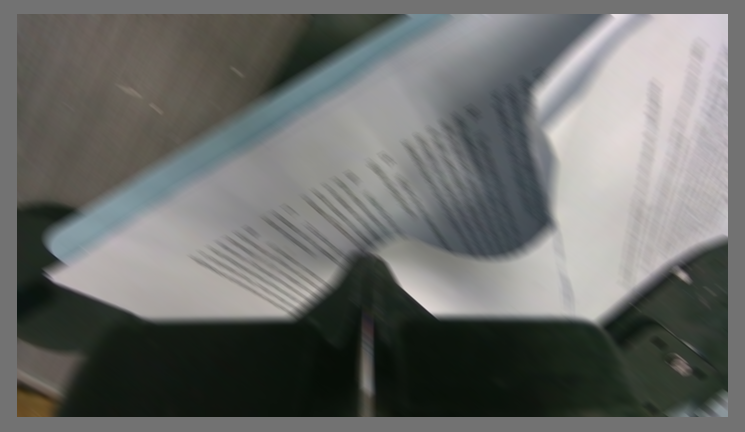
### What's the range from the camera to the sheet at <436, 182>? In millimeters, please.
164

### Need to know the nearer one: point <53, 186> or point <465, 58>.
point <465, 58>

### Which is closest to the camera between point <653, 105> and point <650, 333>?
point <653, 105>

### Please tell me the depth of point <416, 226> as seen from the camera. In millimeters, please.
176

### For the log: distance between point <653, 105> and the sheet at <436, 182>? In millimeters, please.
96

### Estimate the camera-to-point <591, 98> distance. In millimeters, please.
143

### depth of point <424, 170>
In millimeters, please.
160

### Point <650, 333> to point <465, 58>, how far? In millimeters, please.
235

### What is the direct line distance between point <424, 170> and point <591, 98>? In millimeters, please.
72

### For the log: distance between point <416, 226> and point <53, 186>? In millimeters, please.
238

